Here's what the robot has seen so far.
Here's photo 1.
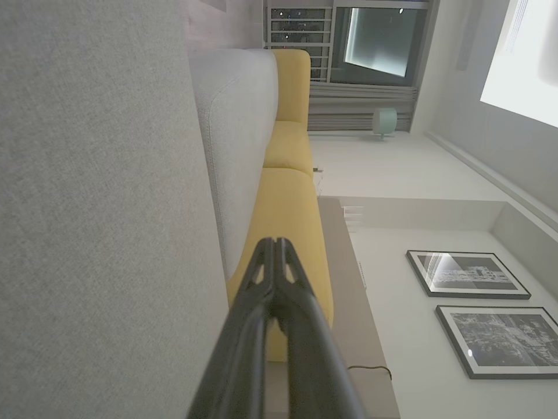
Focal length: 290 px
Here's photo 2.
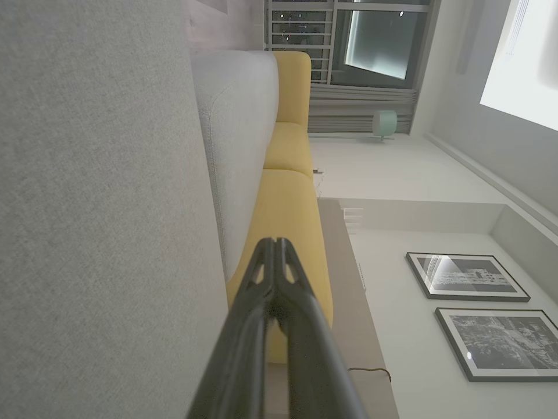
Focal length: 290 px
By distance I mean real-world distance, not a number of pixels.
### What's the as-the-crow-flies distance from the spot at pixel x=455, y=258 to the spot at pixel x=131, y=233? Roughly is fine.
Roughly 2.23 m in a straight line.

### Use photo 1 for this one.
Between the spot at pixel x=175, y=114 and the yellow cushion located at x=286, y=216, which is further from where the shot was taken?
The more distant is the yellow cushion located at x=286, y=216.

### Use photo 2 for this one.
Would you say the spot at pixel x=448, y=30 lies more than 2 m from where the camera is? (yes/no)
Yes

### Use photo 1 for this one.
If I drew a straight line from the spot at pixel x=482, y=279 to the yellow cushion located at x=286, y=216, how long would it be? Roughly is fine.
It's about 1.38 m.

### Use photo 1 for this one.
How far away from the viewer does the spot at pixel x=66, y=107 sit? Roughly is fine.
About 0.15 m.

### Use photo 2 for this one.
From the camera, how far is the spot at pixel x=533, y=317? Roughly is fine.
Looks like 1.50 m.

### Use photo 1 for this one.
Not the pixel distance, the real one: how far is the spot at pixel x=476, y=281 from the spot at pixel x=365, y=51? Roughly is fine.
Roughly 3.20 m.

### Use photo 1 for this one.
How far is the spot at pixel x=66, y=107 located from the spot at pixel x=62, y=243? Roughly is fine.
Best guess: 0.08 m.

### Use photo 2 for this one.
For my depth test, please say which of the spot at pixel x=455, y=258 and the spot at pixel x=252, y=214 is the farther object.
The spot at pixel x=455, y=258 is further.

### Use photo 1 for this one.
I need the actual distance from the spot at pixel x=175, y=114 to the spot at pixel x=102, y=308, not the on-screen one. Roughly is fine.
Around 0.21 m, point to point.

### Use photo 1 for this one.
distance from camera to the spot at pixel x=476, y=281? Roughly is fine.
That's 1.74 m.

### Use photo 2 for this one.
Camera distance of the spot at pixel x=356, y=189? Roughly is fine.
Approximately 2.32 m.

